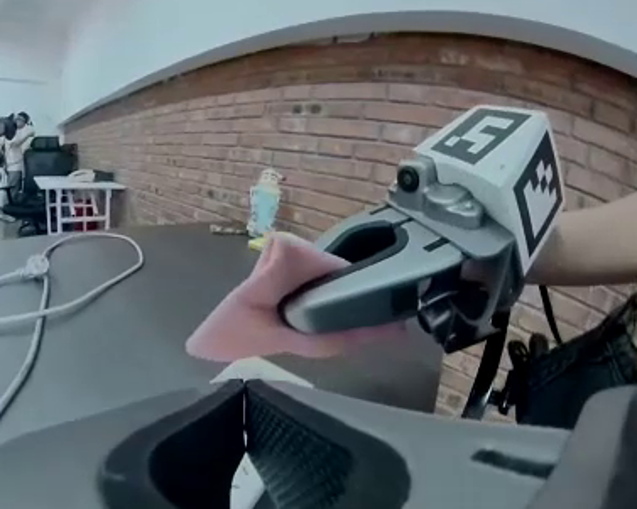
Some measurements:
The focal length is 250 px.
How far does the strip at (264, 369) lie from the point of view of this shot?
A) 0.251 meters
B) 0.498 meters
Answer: A
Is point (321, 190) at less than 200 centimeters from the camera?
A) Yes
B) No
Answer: A
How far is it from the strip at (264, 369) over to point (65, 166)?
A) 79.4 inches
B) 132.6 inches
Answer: B
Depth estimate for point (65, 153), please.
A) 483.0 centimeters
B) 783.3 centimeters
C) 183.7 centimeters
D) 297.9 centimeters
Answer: C
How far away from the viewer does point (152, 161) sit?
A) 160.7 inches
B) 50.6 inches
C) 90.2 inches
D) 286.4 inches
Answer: B
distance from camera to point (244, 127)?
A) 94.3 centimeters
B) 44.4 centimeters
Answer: A
